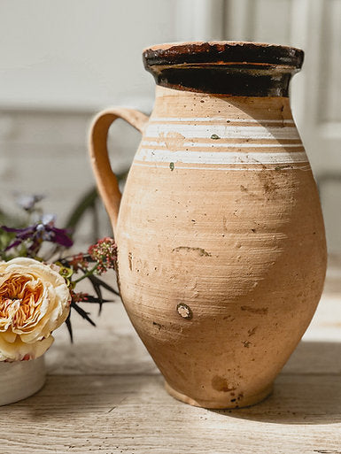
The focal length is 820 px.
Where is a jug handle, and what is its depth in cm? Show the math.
Position in the image: (103, 156)
Edge pixels: (113, 233), (114, 107)
Span in pixels = sqrt((114 - 113)^2 + (233 - 107)^2) = 126 px
Real span: about 10.6 cm
Depth = focal length * real span / span in pixels = 820 * 10.6 / 126 = 69.0 cm
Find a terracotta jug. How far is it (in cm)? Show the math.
Position in the image: (215, 219)
Edge pixels: (213, 42), (223, 405)
Span in pixels = sqrt((223 - 213)^2 + (405 - 42)^2) = 363 px
Real span: about 26.4 cm
Depth = focal length * real span / span in pixels = 820 * 26.4 / 363 = 59.6 cm
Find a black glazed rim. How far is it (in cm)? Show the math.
Position in the image: (222, 55)
Edge pixels: (143, 53), (302, 55)
Span in pixels = sqrt((302 - 143)^2 + (55 - 53)^2) = 159 px
Real span: about 11.2 cm
Depth = focal length * real span / span in pixels = 820 * 11.2 / 159 = 57.8 cm
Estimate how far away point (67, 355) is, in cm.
74.8
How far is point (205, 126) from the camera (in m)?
0.59
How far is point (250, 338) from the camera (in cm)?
59.9
